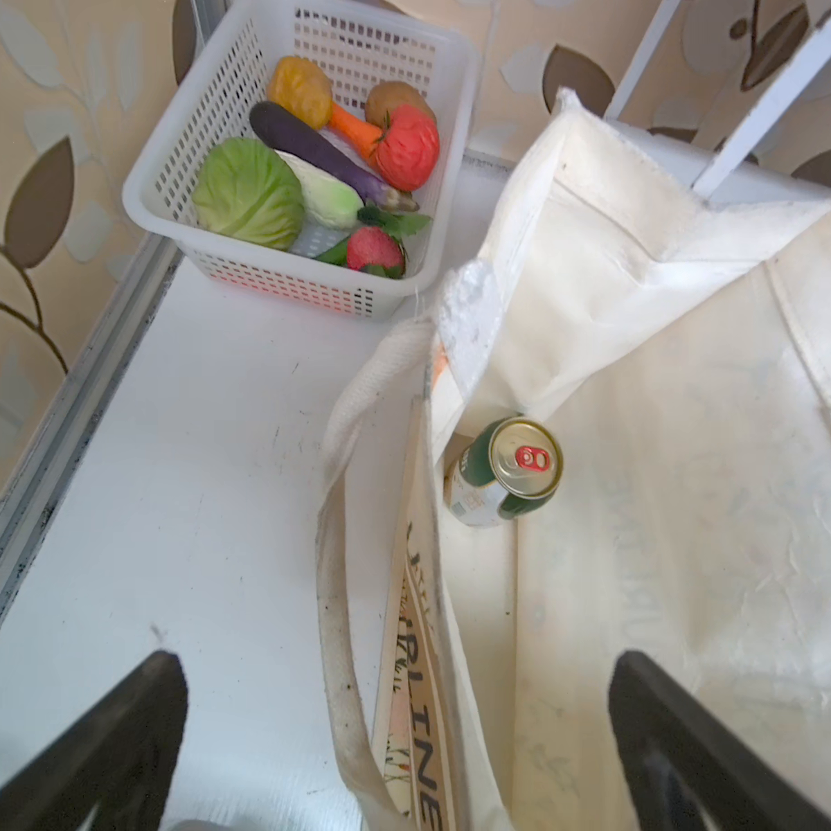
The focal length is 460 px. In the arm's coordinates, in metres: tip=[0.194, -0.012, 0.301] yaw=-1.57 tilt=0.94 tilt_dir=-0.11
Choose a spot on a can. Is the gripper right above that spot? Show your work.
Can: pixel (505, 474)
Going straight down, the gripper lands at: (336, 668)
Error right in the picture ≈ 0.102 m
Error up in the picture ≈ 0.110 m
Picture right, in the arm's axes = (cos(yaw), sin(yaw)) = (cos(-1.57), sin(-1.57)) = (0.001, -1.000)
Picture up, in the arm's axes = (-sin(yaw), cos(yaw)) = (1.000, 0.001)
Move = error right × picture right + error up × picture up = 0.102 × (0.001, -1.000) + 0.110 × (1.000, 0.001) = (0.110, -0.102) m
New position = tip + move = (0.194, -0.012) + (0.110, -0.102) = (0.304, -0.114) m
Length of the move = √(0.110² + (-0.102)²) = 0.150 m
Lined up (within 0.02 m)? 0.150 ≥ 0.02, so no
